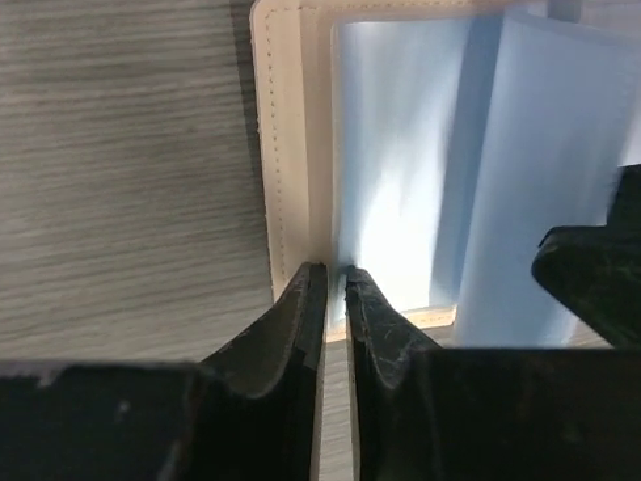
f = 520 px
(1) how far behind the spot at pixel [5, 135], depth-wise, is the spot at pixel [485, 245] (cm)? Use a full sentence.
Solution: Subtracting the depth of the spot at pixel [5, 135] from that of the spot at pixel [485, 245] gives 3.0 centimetres.
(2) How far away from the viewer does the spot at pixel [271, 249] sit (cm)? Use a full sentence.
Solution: Along the camera's viewing axis, the spot at pixel [271, 249] is 14.6 centimetres out.
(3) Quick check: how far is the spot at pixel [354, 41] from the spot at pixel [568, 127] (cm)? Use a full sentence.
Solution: Between the spot at pixel [354, 41] and the spot at pixel [568, 127], the distance is 5.5 centimetres.
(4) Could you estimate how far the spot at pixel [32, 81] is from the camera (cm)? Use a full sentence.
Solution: Seen from the camera, the spot at pixel [32, 81] lies at a depth of 11.5 centimetres.
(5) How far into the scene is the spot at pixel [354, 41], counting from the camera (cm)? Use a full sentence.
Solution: Looking through the camera, the spot at pixel [354, 41] is about 12.2 centimetres away.
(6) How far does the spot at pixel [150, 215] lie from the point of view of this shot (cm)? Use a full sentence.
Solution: Looking through the camera, the spot at pixel [150, 215] is about 13.6 centimetres away.
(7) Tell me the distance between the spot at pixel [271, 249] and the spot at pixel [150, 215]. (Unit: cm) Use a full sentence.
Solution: Between the spot at pixel [271, 249] and the spot at pixel [150, 215], the distance is 3.4 centimetres.
